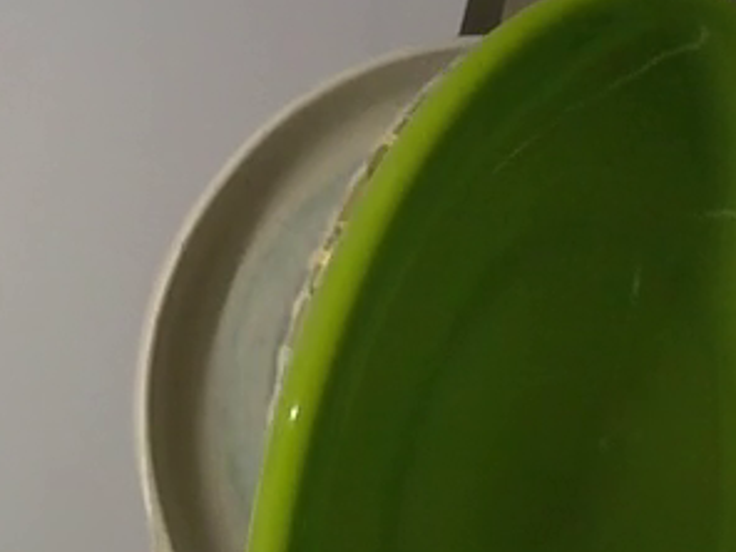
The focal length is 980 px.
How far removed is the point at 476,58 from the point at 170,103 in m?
0.501

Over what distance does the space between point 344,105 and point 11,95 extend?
1.258 ft

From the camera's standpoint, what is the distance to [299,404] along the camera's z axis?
8.9cm

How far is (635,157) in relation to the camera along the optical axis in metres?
0.157

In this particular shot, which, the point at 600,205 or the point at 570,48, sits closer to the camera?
the point at 570,48

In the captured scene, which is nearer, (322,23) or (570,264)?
(570,264)

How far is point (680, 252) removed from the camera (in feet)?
0.561

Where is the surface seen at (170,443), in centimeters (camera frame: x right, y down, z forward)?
(-4.6, 3.9, 22.4)

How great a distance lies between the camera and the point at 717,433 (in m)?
0.184

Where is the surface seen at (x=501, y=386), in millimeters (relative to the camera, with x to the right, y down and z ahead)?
(19, 16, 147)

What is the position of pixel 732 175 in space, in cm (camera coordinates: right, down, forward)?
(6.0, -1.7, 17.1)

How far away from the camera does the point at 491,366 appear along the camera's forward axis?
0.145m

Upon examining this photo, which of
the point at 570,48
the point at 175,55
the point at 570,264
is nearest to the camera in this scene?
the point at 570,48

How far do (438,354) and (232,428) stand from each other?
0.348 ft

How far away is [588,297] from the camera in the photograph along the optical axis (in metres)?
0.159

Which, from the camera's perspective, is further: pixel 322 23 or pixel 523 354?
pixel 322 23

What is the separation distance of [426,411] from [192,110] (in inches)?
19.16

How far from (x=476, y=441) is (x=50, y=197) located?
0.476 meters

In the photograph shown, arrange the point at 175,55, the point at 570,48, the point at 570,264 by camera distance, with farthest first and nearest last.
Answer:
the point at 175,55
the point at 570,264
the point at 570,48

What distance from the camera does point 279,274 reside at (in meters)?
0.236

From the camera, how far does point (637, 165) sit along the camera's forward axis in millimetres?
158

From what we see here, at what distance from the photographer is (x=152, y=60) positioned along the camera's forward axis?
583 millimetres

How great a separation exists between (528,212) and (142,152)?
472 mm
